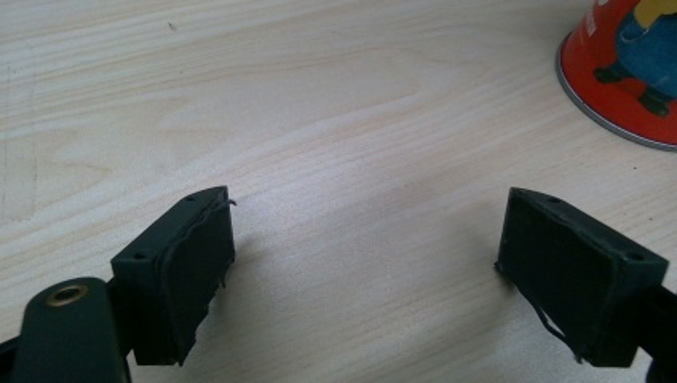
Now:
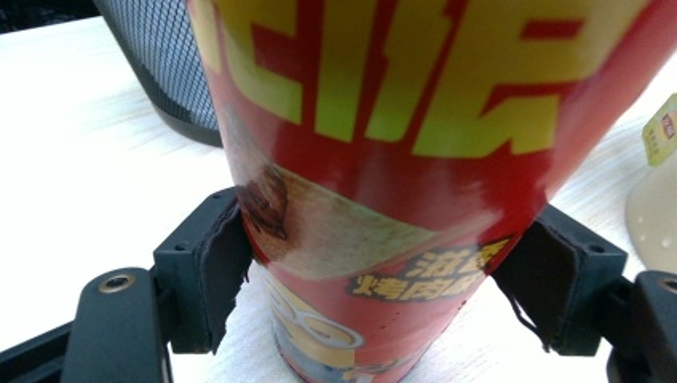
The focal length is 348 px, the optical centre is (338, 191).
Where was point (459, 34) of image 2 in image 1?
moved
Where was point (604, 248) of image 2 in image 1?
on the gripper
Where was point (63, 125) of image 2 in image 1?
out of view
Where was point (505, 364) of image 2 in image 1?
out of view
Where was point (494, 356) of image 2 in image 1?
out of view
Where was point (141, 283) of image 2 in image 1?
on the gripper
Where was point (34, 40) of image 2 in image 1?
out of view
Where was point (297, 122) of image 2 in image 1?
moved
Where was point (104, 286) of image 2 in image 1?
on the gripper
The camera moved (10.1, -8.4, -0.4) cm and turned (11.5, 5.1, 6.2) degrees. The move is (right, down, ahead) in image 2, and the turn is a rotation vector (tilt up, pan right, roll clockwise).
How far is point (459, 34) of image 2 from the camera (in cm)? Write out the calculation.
Same point in image 1: it moved, so can't triangulate
Depth ≈ 3.1 cm
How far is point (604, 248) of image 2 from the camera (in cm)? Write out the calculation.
Same point in image 1: it moves with the camera, so can't triangulate
Depth ≈ 7.0 cm
